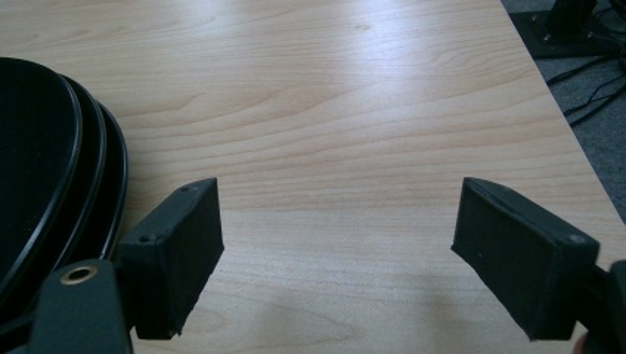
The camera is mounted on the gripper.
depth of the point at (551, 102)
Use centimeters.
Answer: Approximately 16.1 centimeters
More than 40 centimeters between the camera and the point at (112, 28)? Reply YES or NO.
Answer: NO
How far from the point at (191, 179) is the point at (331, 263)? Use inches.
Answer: Approximately 3.3 inches
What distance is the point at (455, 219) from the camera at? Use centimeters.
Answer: Approximately 13.2 centimeters
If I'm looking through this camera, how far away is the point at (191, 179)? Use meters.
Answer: Approximately 0.163 meters
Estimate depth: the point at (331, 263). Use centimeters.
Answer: Approximately 12.8 centimeters
